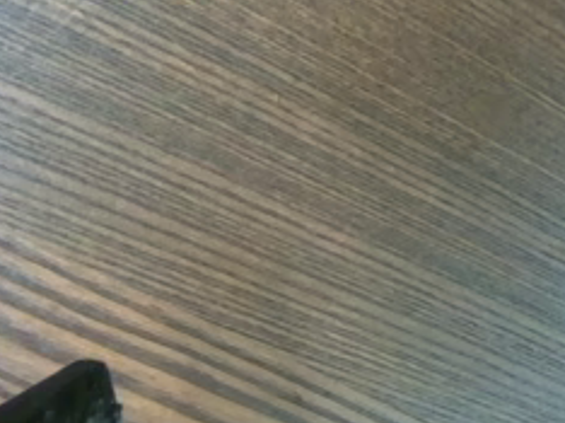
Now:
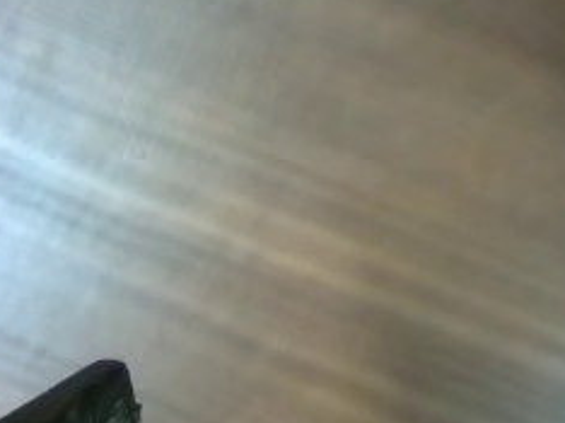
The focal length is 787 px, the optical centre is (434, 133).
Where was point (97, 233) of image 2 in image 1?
hidden
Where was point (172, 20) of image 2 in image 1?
[141, 217]
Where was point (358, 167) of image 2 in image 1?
[292, 355]
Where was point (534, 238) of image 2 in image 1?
[436, 420]
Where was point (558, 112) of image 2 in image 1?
[471, 317]
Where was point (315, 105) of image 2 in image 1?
[262, 299]
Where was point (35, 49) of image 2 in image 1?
out of view
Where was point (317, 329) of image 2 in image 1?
out of view
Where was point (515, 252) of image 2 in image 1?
out of view
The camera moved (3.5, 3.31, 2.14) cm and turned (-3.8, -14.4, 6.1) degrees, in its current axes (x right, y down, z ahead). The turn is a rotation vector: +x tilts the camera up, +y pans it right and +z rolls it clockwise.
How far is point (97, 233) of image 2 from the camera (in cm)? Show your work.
Match in image 1: hidden, so can't triangulate
Depth ≈ 16.9 cm
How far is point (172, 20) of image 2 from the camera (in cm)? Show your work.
Match in image 1: (141, 217)
Lens distortion: small
Without the rotation = (141, 217) rotated by (3.8, 14.4, -6.1) degrees = (359, 180)
Disparity in x = 359 − 172 = 187 px
Pixels from centre = 359 − 434 = -75 px
Depth = (focal length × move right − pixels from centre × move ahead) ÷ disparity = (787 × 3.5 − (-75) × 2.14) ÷ 187 = (2754.5 − (-160.5)) ÷ 187 = 2915 ÷ 187 = 15.6 cm
